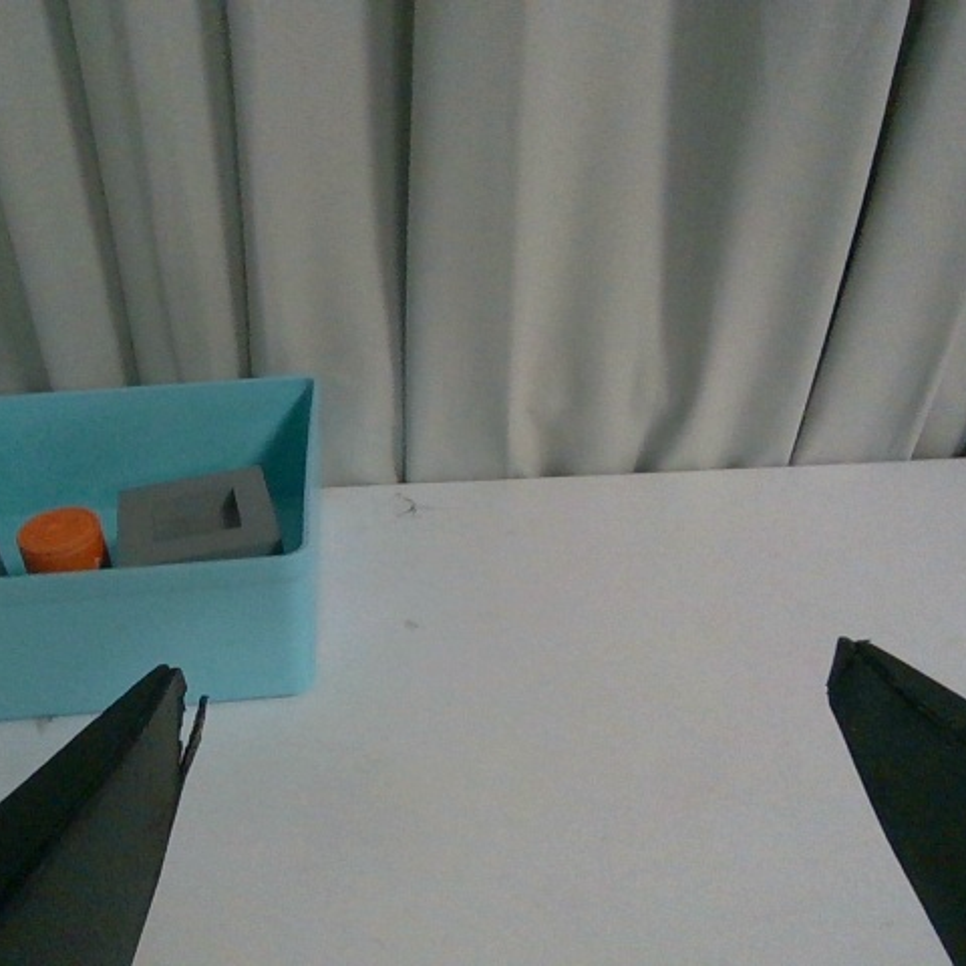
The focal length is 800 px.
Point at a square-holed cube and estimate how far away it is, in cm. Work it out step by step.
Position in the image: (220, 514)
Endpoints: (119, 526), (275, 509)
Size in the image = sqrt((275 - 119)^2 + (526 - 509)^2) = 157 px
Real size ≈ 9.1 cm
Distance from the camera = focal length * real size / size in the image = 800 * 9.1 / 157 = 46.4 cm
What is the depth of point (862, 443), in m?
0.660
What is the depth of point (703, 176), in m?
0.539
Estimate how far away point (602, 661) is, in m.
0.481
